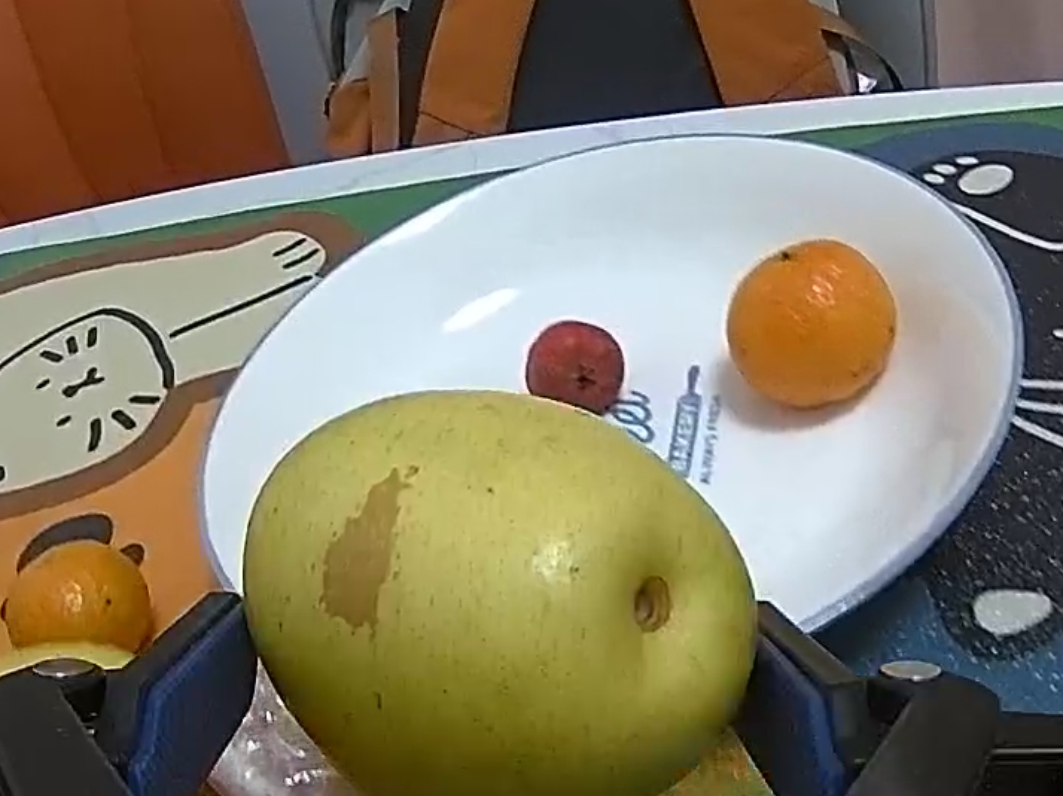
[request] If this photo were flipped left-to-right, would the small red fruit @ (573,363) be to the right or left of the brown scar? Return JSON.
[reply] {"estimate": "left"}
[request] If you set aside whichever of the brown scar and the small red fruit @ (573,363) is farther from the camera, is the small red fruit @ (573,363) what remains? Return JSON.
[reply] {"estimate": "no"}
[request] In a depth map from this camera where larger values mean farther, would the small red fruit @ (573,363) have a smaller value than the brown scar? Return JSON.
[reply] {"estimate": "no"}
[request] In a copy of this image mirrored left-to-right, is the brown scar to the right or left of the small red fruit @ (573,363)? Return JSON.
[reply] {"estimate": "right"}
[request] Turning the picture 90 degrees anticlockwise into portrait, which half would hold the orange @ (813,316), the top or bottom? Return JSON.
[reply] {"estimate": "top"}
